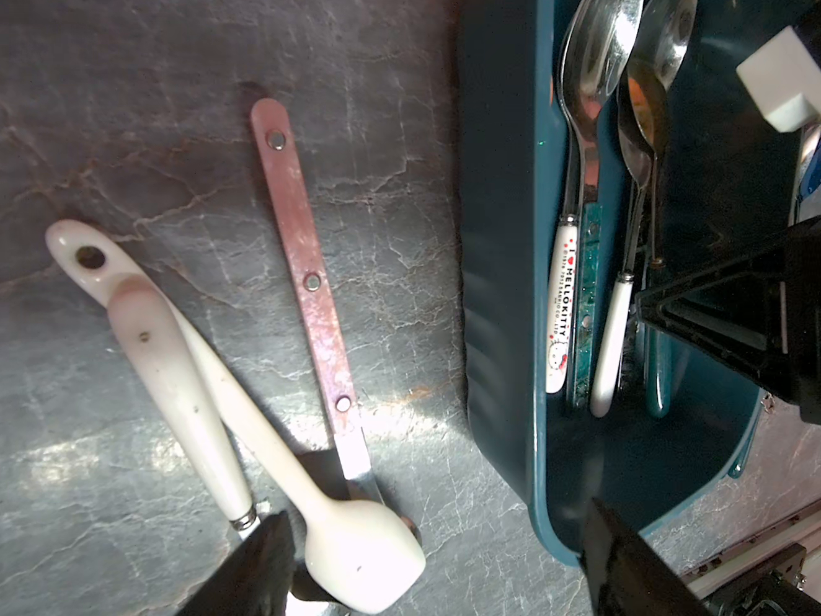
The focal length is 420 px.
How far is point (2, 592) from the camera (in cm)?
12.9
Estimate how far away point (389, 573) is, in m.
0.170
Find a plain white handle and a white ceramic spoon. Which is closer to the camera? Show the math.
Plain white handle: at (621, 295), depth: about 23.0 cm
White ceramic spoon: at (364, 556), depth: about 16.2 cm
Depths: 16.2 < 23.0
Closer: white ceramic spoon
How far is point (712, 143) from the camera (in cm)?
22.3
